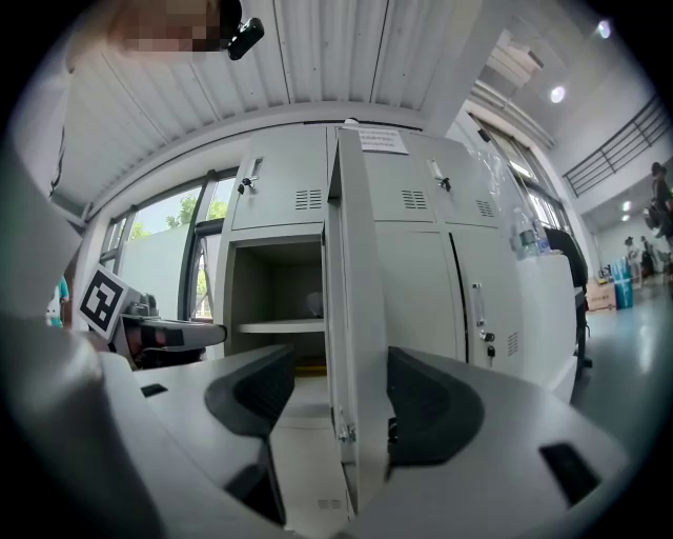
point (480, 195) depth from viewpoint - 43 cm.
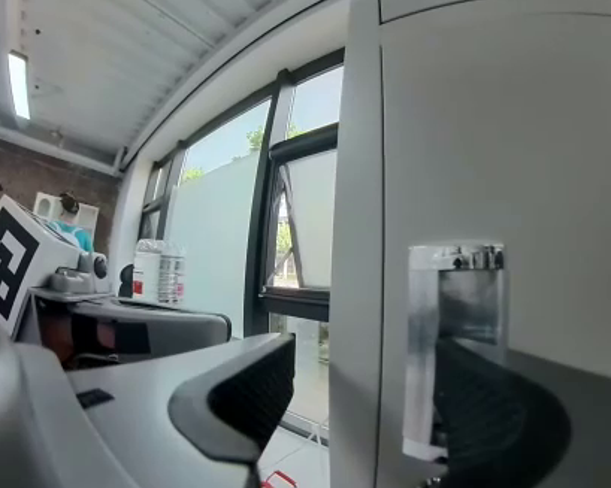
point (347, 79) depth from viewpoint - 14 cm.
